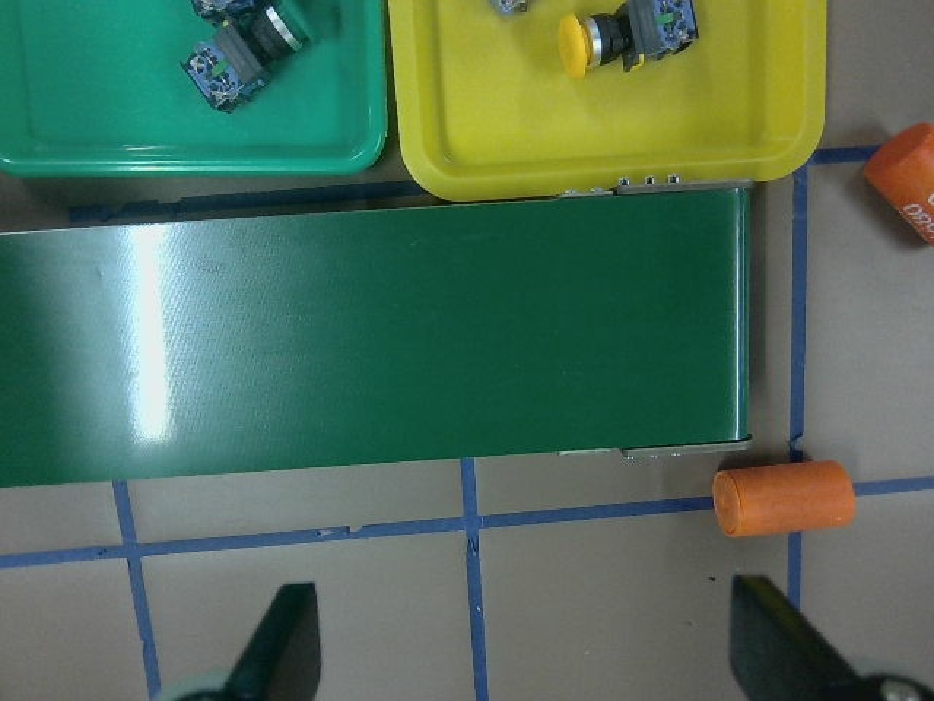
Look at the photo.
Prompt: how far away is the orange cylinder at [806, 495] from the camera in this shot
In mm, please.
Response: About 455 millimeters

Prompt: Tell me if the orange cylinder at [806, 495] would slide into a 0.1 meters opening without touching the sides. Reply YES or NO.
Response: YES

